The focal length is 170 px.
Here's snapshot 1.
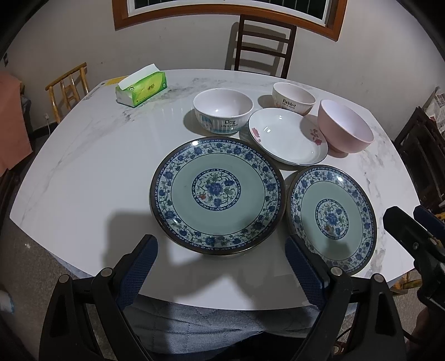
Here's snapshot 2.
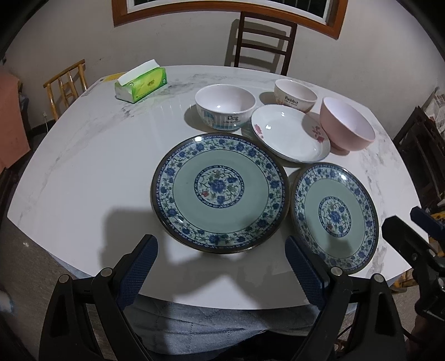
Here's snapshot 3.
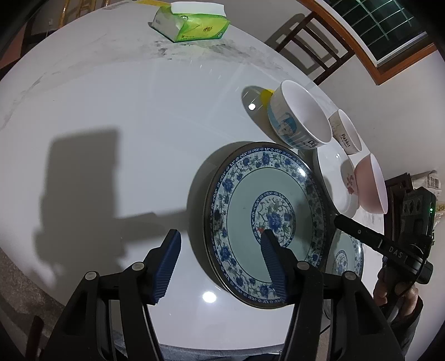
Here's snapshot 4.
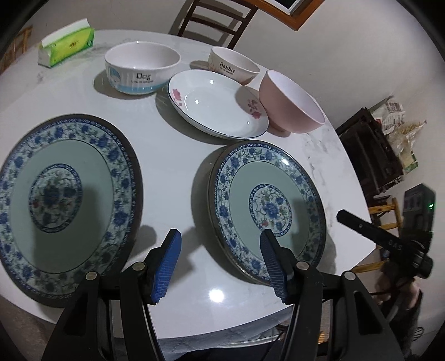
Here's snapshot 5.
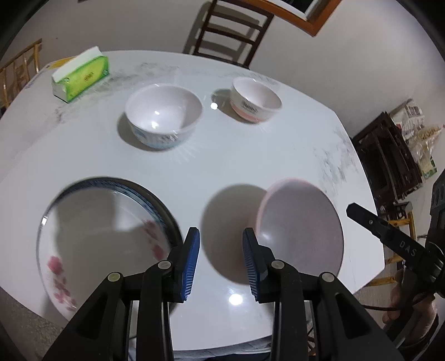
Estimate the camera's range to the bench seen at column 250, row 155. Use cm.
30.6
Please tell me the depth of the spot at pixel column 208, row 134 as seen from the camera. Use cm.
29.4
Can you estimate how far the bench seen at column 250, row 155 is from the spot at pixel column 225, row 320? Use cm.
27.2
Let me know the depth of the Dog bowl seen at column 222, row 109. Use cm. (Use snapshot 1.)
34.4
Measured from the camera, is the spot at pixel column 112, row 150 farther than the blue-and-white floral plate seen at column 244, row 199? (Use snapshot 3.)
no
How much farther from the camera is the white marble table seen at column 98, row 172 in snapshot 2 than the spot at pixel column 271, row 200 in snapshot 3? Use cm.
5.8
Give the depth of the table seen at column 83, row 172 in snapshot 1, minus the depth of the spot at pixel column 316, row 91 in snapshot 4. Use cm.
-98.4
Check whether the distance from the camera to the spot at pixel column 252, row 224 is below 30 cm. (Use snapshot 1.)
yes
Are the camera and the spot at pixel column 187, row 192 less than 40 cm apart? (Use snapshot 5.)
yes
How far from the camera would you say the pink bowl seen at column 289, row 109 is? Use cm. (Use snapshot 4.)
23.8
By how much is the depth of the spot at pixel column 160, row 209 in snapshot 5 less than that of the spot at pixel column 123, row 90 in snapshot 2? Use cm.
15.8
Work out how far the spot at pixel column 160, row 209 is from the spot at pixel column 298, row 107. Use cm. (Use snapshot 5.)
52.1
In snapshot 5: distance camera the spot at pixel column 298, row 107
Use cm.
47.5
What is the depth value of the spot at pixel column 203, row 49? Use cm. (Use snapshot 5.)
80.6
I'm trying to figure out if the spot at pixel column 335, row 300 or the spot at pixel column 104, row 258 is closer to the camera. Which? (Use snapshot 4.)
spot at pixel column 335, row 300
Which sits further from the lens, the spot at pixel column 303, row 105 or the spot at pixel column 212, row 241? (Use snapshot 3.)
spot at pixel column 303, row 105
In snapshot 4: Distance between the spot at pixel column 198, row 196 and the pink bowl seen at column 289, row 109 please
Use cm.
19.9
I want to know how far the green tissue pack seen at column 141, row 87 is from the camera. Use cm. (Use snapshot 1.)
36.3
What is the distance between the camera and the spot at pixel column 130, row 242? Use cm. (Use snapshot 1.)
21.0
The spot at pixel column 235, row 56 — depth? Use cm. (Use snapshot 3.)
27.9
